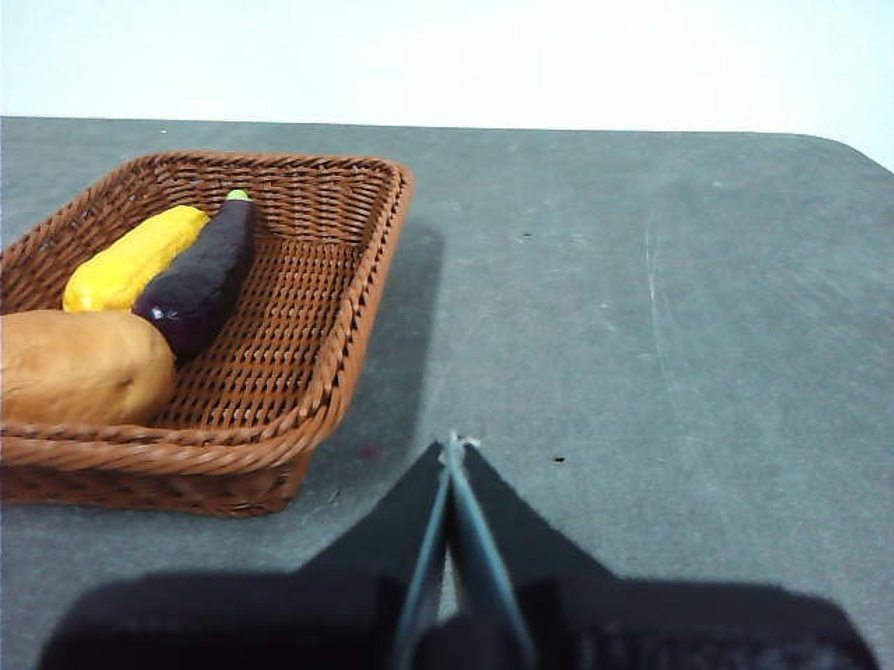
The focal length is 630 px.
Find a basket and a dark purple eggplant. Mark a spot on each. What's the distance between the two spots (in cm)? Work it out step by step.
Basket: at (266, 394), depth ≈ 30.9 cm
Dark purple eggplant: at (190, 299), depth ≈ 30.9 cm
Gap across the image ≈ 5.9 cm
Depth gap = 30.9 - 30.9 = 0.0 cm
Distance = sqrt(gap across the image^2 + depth gap^2) = sqrt(5.9^2 + 0.0^2) = 5.9 cm
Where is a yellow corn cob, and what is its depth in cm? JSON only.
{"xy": [106, 282], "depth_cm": 31.4}
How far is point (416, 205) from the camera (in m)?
0.540
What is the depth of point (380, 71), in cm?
69.0
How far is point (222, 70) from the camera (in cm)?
69.3
